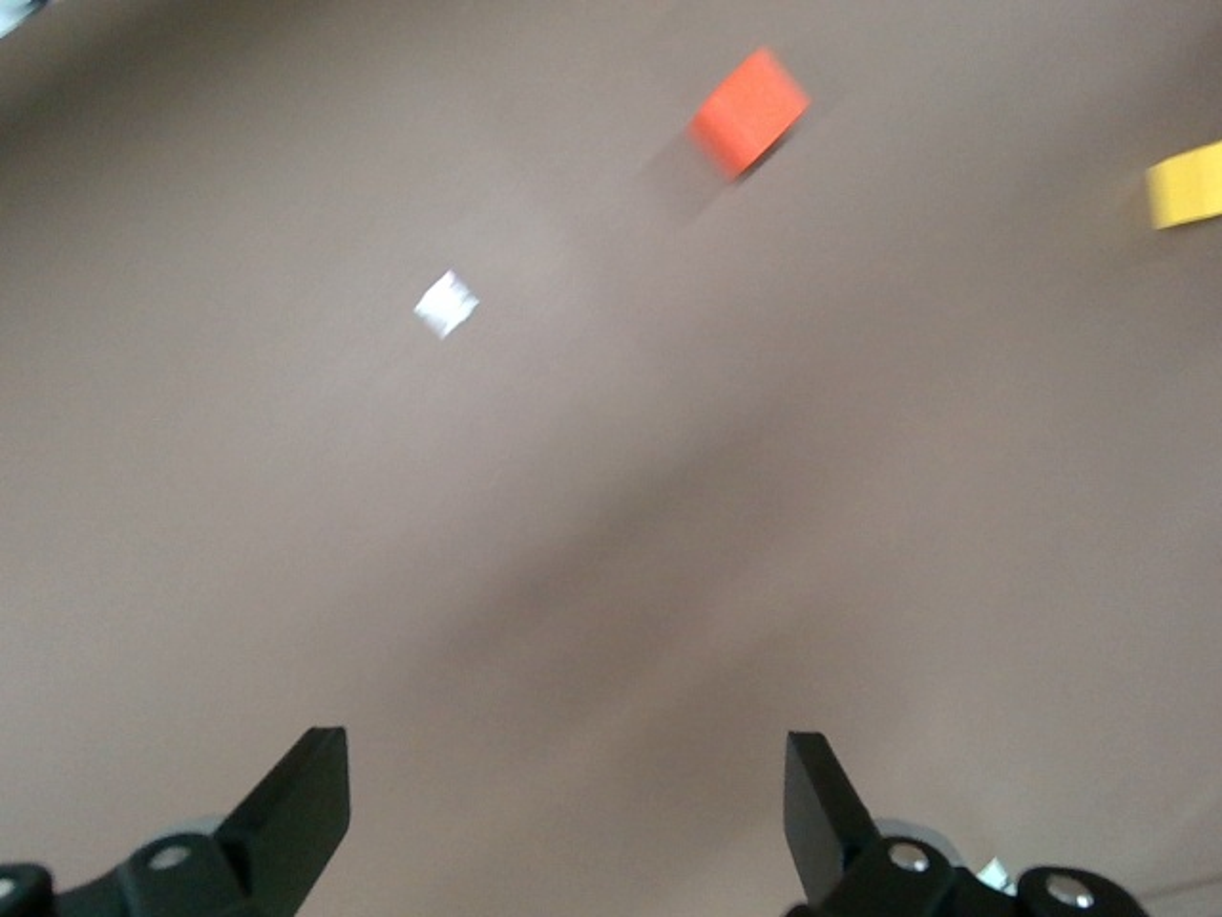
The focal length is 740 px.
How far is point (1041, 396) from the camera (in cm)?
58.0
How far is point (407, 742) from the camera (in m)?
0.550
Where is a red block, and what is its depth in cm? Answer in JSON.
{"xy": [749, 113], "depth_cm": 48.9}
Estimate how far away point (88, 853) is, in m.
0.529
